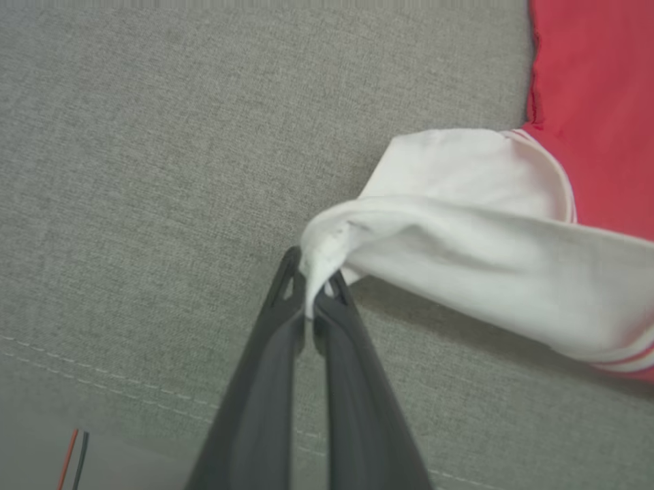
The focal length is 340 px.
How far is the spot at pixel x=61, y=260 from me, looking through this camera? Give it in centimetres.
11.6 cm.
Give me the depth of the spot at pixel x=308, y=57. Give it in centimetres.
The spot at pixel x=308, y=57 sits about 16.0 cm away.
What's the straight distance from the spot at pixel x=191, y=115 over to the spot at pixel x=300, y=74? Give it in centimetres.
Somewhere around 5.6 cm.
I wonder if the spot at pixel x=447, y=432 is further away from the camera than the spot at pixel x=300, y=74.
no
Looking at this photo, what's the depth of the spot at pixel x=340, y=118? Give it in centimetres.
Roughly 15.3 cm from the viewpoint.
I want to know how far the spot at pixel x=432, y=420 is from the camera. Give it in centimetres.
Depth: 13.4 cm.
